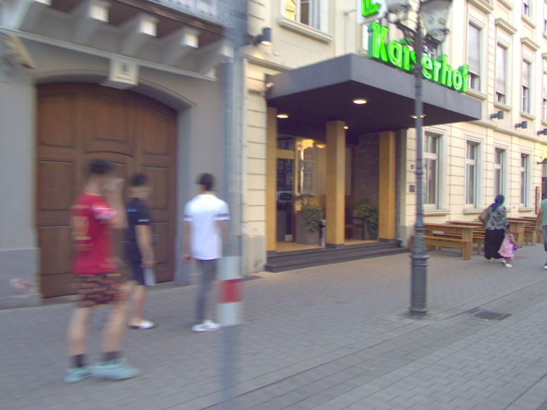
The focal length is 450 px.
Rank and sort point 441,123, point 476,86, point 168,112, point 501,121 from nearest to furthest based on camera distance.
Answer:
point 168,112, point 441,123, point 476,86, point 501,121

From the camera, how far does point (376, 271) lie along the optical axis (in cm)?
912

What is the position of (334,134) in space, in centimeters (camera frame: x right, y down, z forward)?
(144, -162, 1086)

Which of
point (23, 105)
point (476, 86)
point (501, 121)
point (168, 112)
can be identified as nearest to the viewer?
point (23, 105)

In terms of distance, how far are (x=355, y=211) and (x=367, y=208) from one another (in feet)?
1.48

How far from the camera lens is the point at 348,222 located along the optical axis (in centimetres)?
1235

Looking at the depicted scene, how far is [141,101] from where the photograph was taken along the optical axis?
7448mm

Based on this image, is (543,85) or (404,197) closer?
(404,197)

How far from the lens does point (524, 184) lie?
798 inches

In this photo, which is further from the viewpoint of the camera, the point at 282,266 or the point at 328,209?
the point at 328,209

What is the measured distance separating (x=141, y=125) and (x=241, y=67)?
232 inches

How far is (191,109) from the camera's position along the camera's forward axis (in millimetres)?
7770

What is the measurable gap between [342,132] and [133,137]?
7289 mm

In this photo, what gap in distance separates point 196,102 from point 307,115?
397 centimetres

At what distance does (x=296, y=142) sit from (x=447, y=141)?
5.42 meters

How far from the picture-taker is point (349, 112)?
1060 cm

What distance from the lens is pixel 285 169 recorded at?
1212cm

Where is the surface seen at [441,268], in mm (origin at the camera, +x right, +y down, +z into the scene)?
(3468, 1283, 9710)

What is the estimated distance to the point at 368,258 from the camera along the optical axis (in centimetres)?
1087

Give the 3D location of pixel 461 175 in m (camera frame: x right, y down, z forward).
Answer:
(5.99, -0.91, 14.99)

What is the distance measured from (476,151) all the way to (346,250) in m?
8.18

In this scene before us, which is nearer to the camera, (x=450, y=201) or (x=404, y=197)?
(x=404, y=197)

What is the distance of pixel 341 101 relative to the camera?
377 inches
